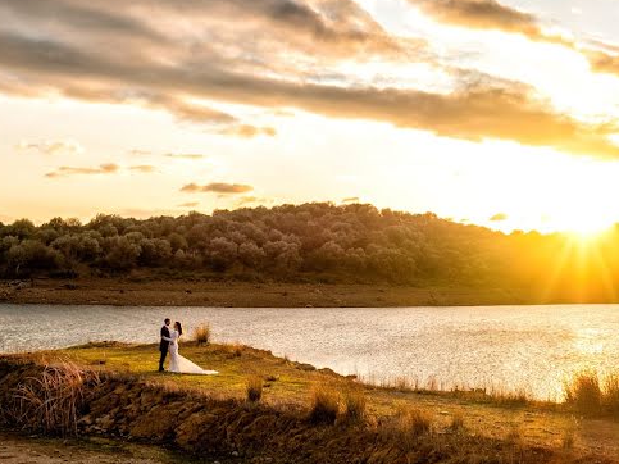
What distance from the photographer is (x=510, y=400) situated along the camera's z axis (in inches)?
885

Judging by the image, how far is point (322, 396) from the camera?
18.4 meters

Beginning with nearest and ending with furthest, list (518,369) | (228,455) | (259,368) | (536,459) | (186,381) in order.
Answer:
(536,459) → (228,455) → (186,381) → (259,368) → (518,369)

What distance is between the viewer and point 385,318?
261 feet

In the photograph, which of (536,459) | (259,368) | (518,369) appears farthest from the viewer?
(518,369)

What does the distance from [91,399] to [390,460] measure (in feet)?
32.1

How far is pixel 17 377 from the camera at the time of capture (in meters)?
23.6

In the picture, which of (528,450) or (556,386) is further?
(556,386)

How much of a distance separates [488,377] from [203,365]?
12.7 m

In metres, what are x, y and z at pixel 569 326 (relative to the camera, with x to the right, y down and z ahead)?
(25.59, 9.36, 69.80)

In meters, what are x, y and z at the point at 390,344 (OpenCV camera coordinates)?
(5.52, 7.54, 49.25)

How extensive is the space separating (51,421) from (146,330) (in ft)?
128

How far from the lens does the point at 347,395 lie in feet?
63.0

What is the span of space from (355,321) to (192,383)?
52.9 meters

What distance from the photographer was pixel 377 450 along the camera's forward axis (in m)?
16.2

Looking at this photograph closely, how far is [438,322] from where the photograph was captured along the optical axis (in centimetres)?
7381

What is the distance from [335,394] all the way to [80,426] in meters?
6.91

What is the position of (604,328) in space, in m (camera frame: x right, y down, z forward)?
(27.75, 9.23, 66.48)

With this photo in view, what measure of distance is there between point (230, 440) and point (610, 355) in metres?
32.6

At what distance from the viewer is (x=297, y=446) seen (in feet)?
55.9

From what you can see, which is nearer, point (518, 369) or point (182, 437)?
point (182, 437)

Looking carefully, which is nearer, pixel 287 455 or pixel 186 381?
pixel 287 455

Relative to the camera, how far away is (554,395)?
2661 cm
